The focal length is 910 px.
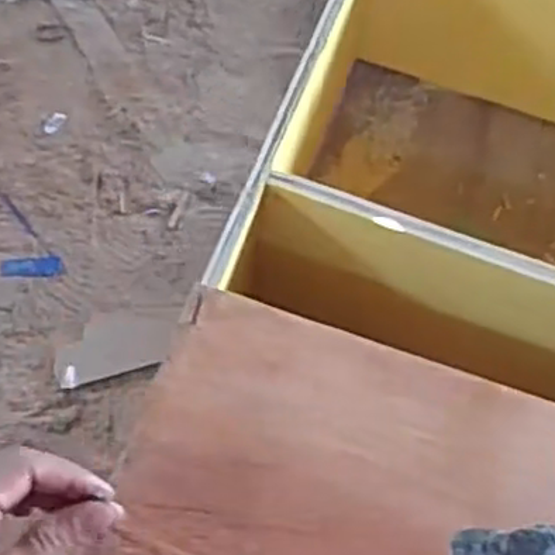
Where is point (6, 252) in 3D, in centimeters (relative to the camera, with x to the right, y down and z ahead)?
(-51.5, -4.7, 170.3)

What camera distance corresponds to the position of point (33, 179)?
5.892 ft

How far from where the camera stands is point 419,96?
92.2 cm

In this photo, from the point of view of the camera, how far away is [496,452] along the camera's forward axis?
52.9 centimetres

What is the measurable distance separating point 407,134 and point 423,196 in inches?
3.11

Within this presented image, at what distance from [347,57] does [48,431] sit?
956mm

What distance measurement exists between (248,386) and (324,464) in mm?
62

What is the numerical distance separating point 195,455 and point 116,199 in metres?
1.331

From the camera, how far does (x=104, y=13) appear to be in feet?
6.627

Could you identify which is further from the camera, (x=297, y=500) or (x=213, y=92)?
(x=213, y=92)

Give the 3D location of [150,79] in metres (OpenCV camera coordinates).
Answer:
(-0.275, -0.427, 1.949)

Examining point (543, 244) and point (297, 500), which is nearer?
point (297, 500)

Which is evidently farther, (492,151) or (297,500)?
(492,151)

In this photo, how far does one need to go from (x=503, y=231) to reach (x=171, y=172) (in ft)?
3.559

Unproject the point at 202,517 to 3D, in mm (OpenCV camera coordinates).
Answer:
(-42, 132, 504)

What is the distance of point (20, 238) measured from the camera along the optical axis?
1.721 meters

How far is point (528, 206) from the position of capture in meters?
0.872

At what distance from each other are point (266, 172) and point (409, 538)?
254 millimetres

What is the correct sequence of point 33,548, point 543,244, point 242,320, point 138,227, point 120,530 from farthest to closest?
1. point 138,227
2. point 543,244
3. point 242,320
4. point 120,530
5. point 33,548

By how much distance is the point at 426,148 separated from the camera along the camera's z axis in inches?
35.45

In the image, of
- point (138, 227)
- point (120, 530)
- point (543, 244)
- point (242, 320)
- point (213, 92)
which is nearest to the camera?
point (120, 530)

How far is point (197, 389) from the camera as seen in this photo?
0.532 meters

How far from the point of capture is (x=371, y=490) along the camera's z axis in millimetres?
507
